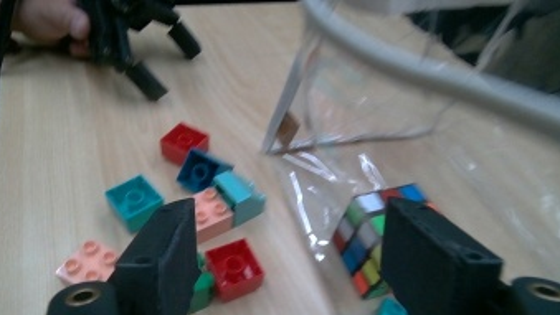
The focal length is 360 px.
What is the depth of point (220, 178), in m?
0.28
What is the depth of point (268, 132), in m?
0.33
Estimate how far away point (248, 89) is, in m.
0.41
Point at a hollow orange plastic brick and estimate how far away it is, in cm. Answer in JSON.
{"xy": [213, 211], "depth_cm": 27.0}
